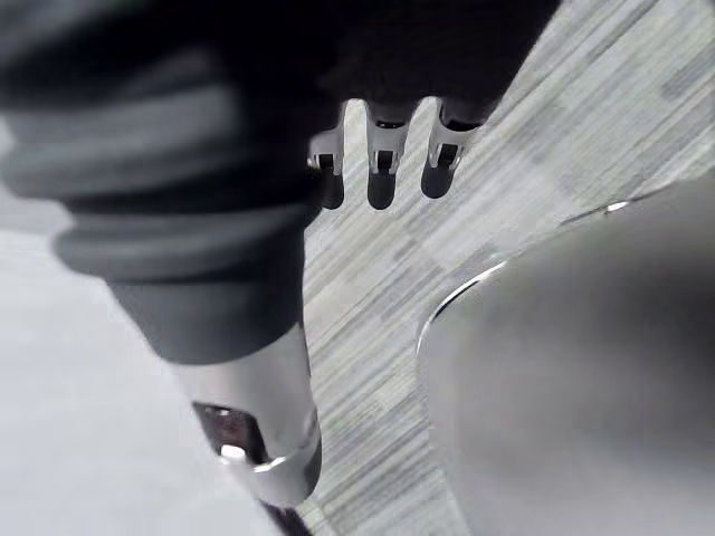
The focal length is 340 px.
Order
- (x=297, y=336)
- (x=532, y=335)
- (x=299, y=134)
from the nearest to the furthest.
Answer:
1. (x=299, y=134)
2. (x=297, y=336)
3. (x=532, y=335)

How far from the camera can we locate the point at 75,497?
484mm

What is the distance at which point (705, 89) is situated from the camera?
1.697ft

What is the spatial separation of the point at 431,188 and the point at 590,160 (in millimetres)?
562

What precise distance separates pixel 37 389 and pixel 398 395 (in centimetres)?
62.6

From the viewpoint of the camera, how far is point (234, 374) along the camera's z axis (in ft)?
0.200

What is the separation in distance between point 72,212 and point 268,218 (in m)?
0.026

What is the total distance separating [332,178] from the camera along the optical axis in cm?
15.5

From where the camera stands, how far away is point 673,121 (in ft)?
1.748

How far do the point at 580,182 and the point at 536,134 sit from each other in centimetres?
11.6

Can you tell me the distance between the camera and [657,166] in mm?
536

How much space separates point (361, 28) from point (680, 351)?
0.150 metres

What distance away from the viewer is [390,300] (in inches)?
26.87

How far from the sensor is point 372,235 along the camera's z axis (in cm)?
71.3

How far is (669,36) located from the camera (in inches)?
21.30

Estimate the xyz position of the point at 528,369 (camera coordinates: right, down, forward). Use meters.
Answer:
(0.107, 0.053, 0.201)

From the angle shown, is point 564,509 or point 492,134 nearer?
point 564,509

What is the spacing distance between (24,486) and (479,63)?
0.687m

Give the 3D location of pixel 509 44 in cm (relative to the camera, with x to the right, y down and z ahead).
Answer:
(3.0, -4.3, 6.2)

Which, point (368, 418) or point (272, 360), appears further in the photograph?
point (368, 418)

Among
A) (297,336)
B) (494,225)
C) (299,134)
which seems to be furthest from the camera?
(494,225)

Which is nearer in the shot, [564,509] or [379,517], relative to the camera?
[564,509]

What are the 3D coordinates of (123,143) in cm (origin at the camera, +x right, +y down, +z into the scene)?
(-2.7, -1.6, 4.1)
